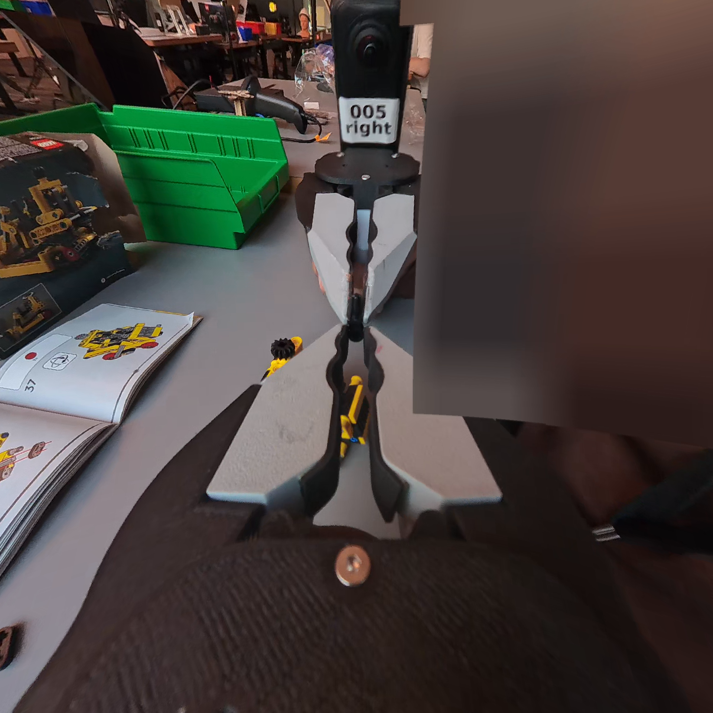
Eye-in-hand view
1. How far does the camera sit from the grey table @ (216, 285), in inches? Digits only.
12.8
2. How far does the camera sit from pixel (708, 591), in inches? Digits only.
5.8
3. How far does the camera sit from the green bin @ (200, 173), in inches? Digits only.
12.0
